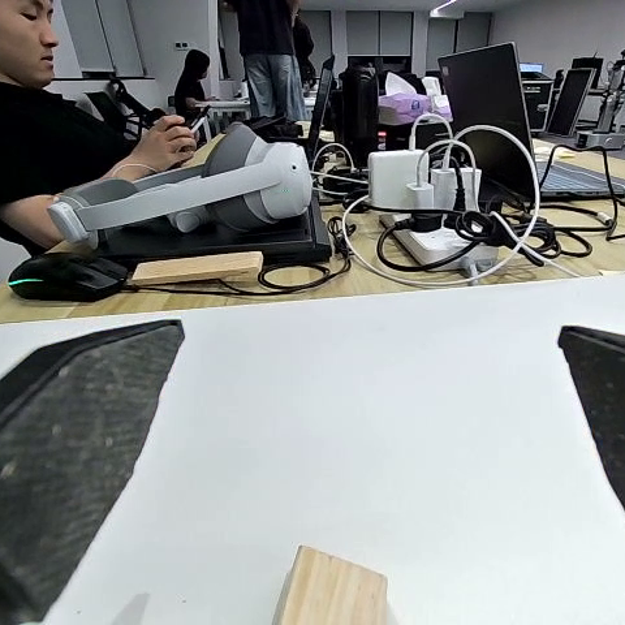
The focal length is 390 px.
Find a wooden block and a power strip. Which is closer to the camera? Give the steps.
Wooden block: pixel (328, 591), depth ≈ 13.6 cm
Power strip: pixel (435, 246), depth ≈ 42.6 cm
Depths: 13.6 < 42.6
Closer to the camera: wooden block
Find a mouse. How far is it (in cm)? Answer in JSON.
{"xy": [56, 276], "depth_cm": 36.3}
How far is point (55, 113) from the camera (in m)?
0.75
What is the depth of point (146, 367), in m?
0.08
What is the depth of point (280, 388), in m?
0.26
